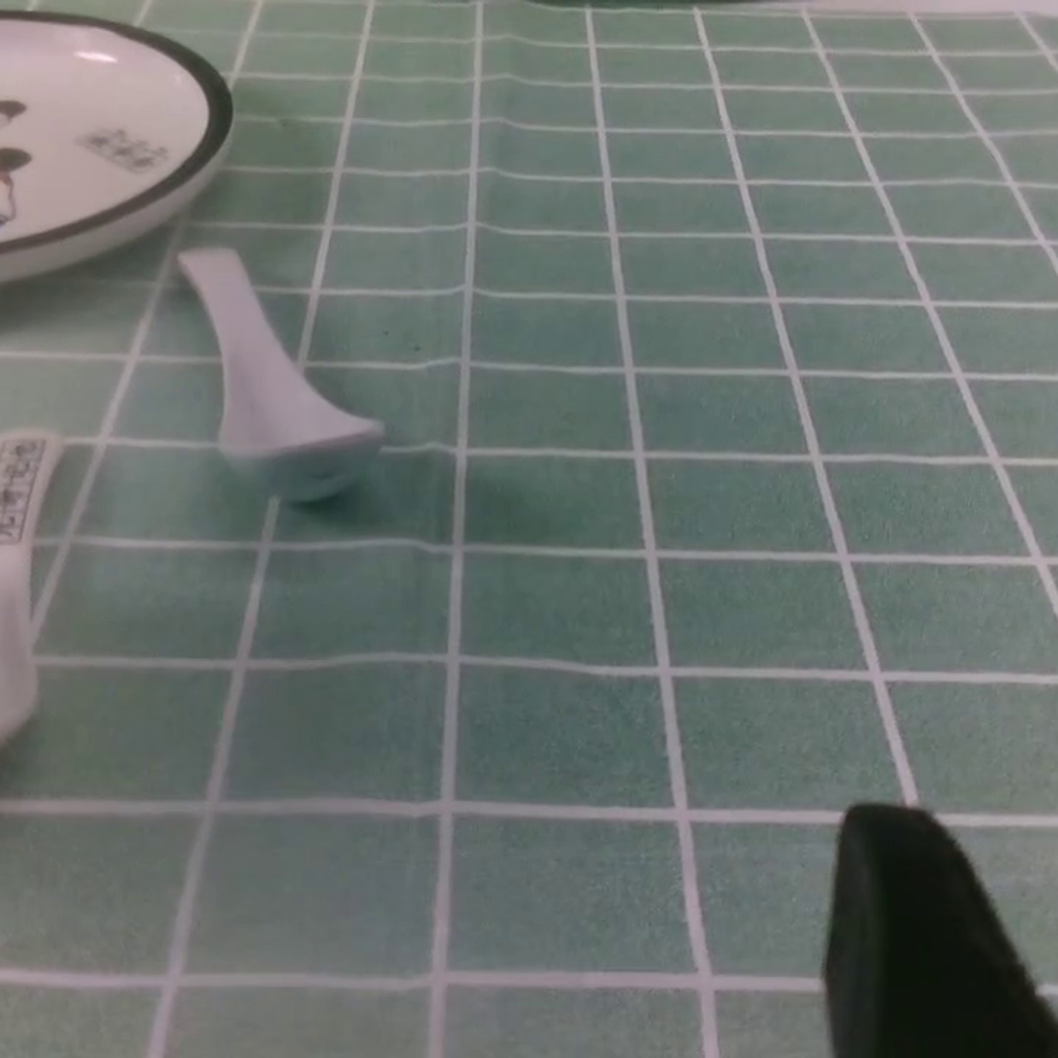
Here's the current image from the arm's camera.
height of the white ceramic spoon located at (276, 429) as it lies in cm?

1.7

